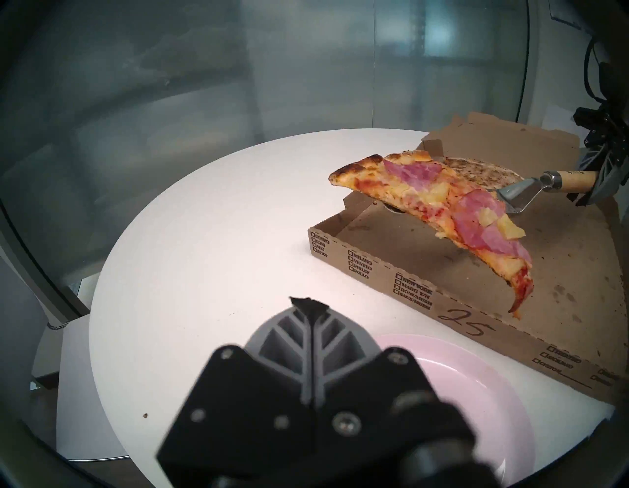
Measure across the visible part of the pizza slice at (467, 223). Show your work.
Real size ≈ 17.8 cm
Edge pixels: (373, 155), (530, 269)
Size in the image = √((530 - 373)² + (269 - 155)²) = 194 px
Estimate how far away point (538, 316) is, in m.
0.21
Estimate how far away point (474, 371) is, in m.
0.18
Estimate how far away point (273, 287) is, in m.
0.28
